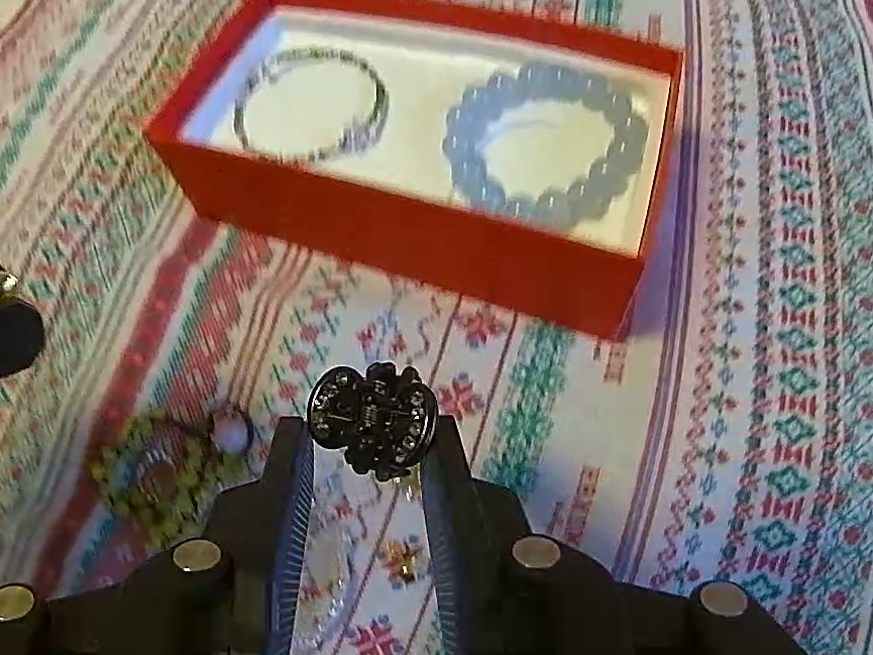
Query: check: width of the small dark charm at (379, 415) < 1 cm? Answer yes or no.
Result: no
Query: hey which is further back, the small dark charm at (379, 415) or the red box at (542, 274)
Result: the red box
